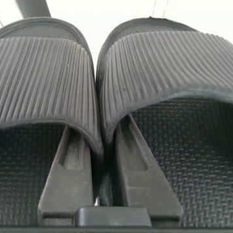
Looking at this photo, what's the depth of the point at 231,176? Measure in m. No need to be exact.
I'd estimate 0.11 m.
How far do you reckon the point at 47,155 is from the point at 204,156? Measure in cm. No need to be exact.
8 cm or so.
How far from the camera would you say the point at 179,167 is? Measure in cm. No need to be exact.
That's 11 cm.
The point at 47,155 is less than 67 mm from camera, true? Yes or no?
no
